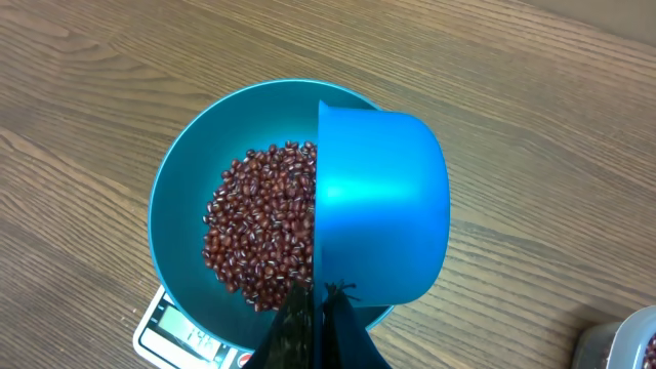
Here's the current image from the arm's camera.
(1) How far must the jaws travel forward to reach the level of the small blue scoop near (381, 216)?
Solution: about 1.8 cm
(2) State the distance between the gripper fingertips and the scale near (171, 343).
Solution: about 21.7 cm
(3) Is the small blue scoop near (381, 216) right of the gripper or left of it?
Solution: right
(4) How much does the wrist need to advance for the fingertips to be even with the bowl near (264, 116)?
Solution: about 16.7 cm
(5) Should the arm shift up or down, in the image from its camera, to be aimed at the small blue scoop near (381, 216)?
Solution: up
